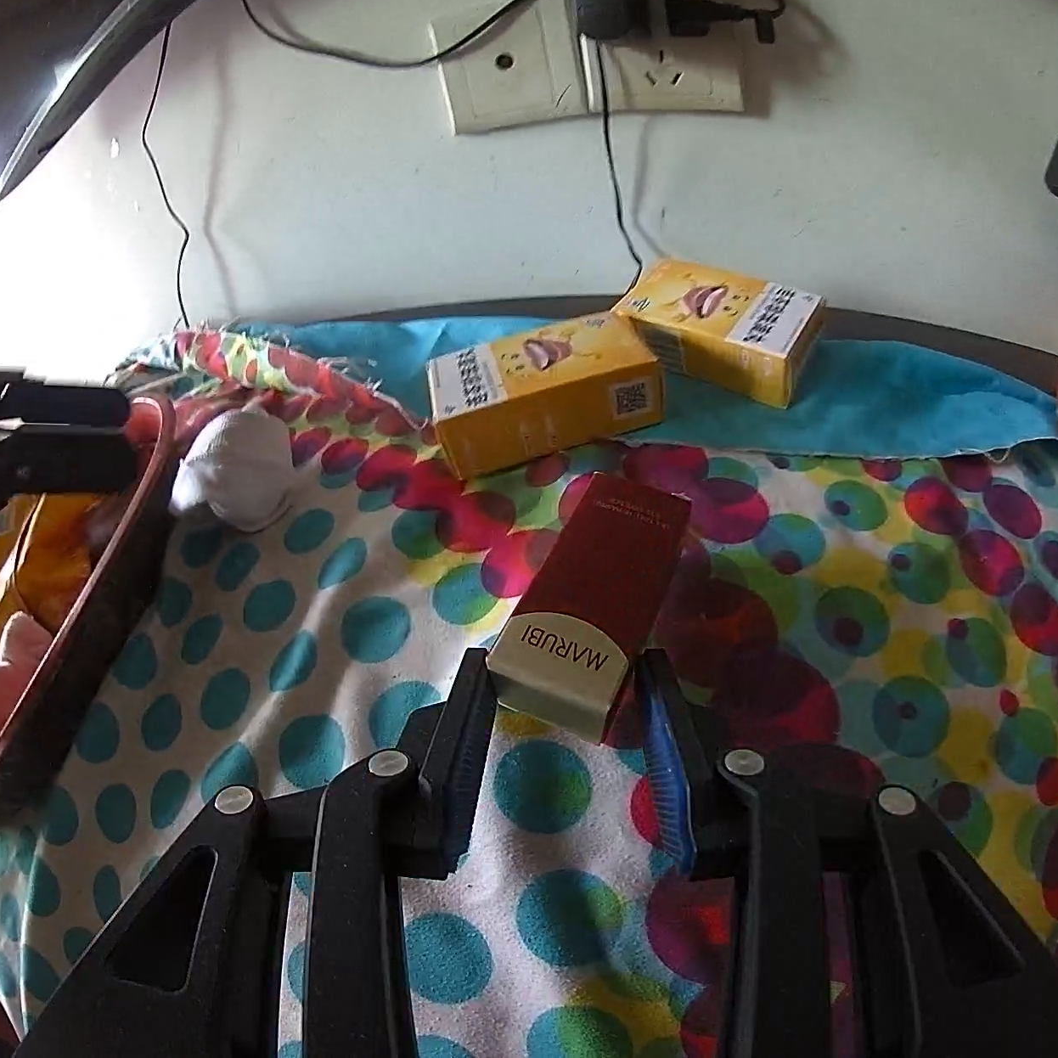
(1) Taking the red MARUBI box at (599,591) as the fixed target, in which direction, right or left, must the sock travel within the frame?
Solution: Right.
(2) Does sliding the sock across to the red MARUBI box at (599,591) bring it closer to the camera or take it farther from the camera?
Solution: Closer.
(3) From this view, does the red MARUBI box at (599,591) appear narrower than 10 mm?
Solution: No.
